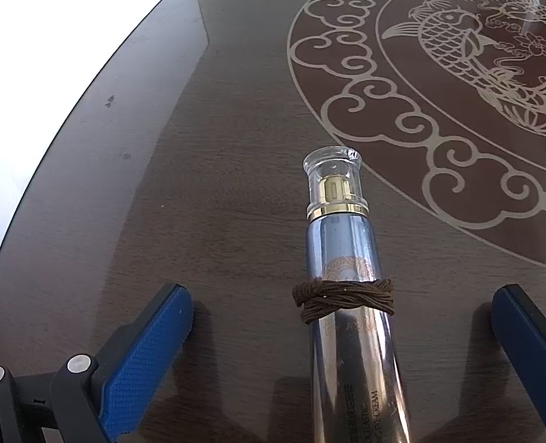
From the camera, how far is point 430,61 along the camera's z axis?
6.81 inches

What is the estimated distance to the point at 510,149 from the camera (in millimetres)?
135

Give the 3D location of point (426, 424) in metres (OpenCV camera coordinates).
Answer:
(0.044, 0.065, 0.091)

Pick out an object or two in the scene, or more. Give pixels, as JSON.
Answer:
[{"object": "glass-topped table", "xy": [234, 75]}, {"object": "bright white panel", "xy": [32, 47]}, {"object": "brown hair tie", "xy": [343, 297]}]

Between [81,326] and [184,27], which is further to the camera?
[184,27]

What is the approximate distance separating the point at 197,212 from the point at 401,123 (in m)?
0.100

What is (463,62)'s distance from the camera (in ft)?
0.557

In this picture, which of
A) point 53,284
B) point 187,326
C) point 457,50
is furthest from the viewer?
point 457,50

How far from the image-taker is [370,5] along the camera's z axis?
21.5 cm

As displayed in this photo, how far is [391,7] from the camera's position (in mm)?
211

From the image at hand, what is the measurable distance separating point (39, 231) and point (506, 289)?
0.206m

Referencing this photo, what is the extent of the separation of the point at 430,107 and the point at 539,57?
107mm

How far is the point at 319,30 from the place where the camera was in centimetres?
20.3

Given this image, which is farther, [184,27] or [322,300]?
[184,27]

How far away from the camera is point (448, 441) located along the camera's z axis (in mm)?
87

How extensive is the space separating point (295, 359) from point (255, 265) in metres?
0.037

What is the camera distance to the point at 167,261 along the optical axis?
0.449ft

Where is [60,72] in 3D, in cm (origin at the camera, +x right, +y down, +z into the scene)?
(-14.0, -8.8, 18.3)
